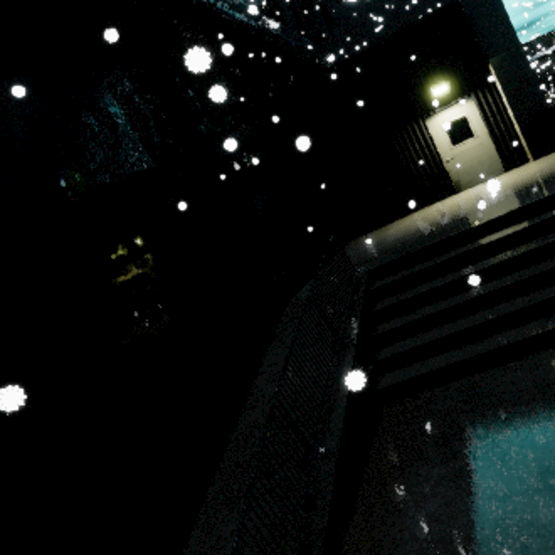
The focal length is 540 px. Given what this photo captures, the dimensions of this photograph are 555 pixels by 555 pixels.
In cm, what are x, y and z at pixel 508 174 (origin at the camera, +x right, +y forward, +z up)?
(655, 1415, 292)

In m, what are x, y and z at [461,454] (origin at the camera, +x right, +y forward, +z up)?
(2.02, 5.78, -1.87)

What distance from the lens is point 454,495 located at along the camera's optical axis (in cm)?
524

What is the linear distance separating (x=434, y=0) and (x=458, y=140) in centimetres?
1800

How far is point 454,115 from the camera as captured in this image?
14807mm

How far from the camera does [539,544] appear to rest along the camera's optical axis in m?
4.17

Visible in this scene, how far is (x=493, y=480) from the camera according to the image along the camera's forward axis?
513 centimetres

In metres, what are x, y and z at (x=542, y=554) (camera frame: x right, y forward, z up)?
(2.02, 4.06, -2.05)

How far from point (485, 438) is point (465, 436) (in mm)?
280

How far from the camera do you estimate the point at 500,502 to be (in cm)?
482

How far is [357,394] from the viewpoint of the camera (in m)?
7.34

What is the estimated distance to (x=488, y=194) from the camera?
12.2 metres

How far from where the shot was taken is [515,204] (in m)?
9.33

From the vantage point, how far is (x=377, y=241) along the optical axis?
1353 centimetres

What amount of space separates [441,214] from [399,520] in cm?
883
